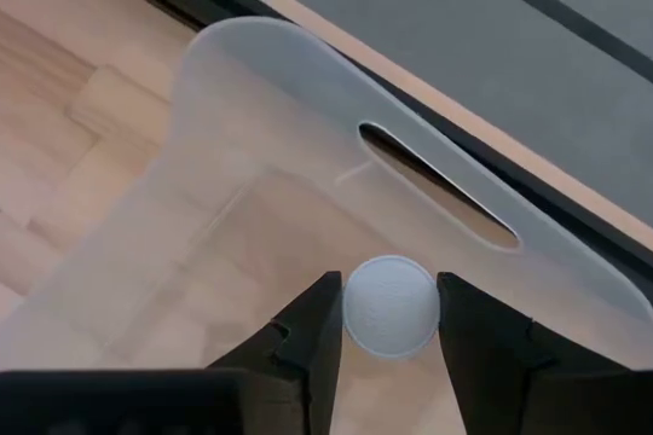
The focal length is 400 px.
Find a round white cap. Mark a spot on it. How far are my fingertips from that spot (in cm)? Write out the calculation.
Where the fingertips would meet: at (396, 286), depth ≈ 10.9 cm
Round white cap: at (388, 306), depth ≈ 9.9 cm
Ahead = object depth − fingertip depth = 9.9 − 10.9 = -1.0 cm
Right of the fingertips ≈ -0.3 cm
Down from the fingertips ≈ 0.3 cm
Total distance = √(ahead² + right² + down²) = √((-1.0)² + (-0.3)² + 0.3²) = 1.1 cm
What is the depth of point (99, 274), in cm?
15.7
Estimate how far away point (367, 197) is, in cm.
17.3
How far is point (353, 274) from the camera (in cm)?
10.2
